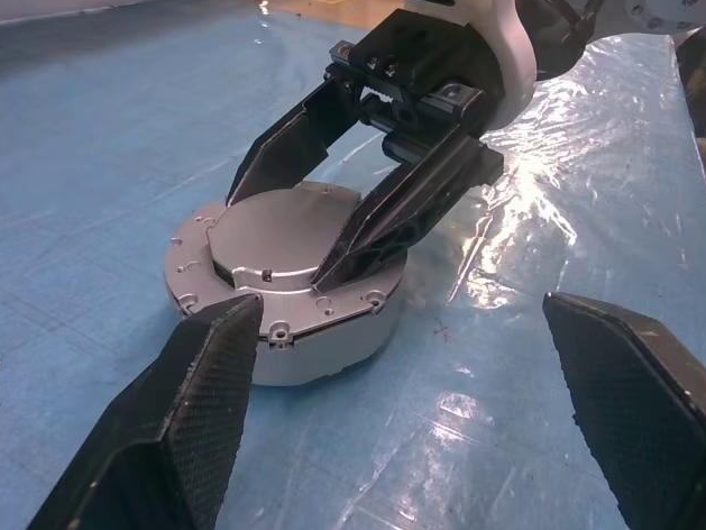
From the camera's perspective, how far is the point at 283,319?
0.460 feet

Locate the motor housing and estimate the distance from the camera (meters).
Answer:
(332, 345), 0.145 meters

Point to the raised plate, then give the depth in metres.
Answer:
(269, 236), 0.162 metres

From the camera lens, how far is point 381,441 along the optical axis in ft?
0.494

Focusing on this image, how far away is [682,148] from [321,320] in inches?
14.74

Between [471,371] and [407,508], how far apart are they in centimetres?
6.0

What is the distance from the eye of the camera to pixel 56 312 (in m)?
0.186

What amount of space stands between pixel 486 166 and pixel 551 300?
7.7 centimetres

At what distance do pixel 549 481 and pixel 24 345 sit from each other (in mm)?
202

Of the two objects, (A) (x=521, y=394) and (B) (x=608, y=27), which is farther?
(B) (x=608, y=27)

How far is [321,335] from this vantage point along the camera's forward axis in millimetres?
140

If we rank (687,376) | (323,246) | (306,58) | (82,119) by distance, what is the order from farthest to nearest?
1. (306,58)
2. (82,119)
3. (323,246)
4. (687,376)

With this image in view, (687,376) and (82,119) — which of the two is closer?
(687,376)

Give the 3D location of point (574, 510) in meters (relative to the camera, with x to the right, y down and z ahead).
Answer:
(0.070, 0.077, 0.135)

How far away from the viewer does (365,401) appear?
0.533 feet

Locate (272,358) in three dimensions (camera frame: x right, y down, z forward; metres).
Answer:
(-0.026, 0.030, 0.140)

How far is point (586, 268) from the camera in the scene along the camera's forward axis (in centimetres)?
22.8

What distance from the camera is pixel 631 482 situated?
71mm

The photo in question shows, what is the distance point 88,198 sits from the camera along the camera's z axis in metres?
0.255
